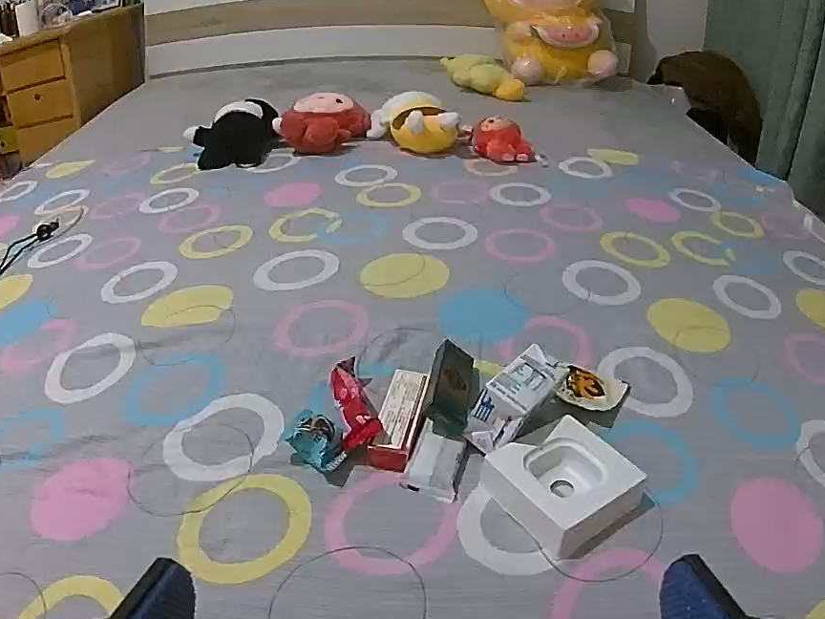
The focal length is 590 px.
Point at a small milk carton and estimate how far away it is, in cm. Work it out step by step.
Location: (518, 397)
Edge pixels: (470, 443), (549, 359)
Size in pixels = √((549 - 470)² + (443 - 359)²) = 115 px
Physical size ≈ 9.6 cm
Distance from the camera = focal length · physical size / size in pixels = 590 · 9.6 / 115 = 49.3 cm
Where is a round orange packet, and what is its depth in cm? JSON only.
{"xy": [590, 386], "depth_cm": 55.3}
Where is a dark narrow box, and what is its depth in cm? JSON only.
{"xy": [452, 386], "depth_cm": 50.5}
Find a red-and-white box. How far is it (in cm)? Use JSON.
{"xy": [401, 421], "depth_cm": 48.7}
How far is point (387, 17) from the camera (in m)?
1.718
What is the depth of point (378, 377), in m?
0.564
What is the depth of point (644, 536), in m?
0.427
